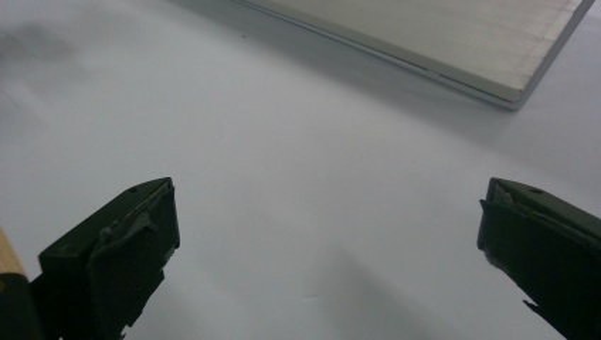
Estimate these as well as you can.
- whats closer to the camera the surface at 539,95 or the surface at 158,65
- the surface at 539,95
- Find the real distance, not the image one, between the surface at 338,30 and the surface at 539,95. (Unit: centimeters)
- approx. 15.3 cm
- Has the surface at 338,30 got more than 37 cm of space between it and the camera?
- no
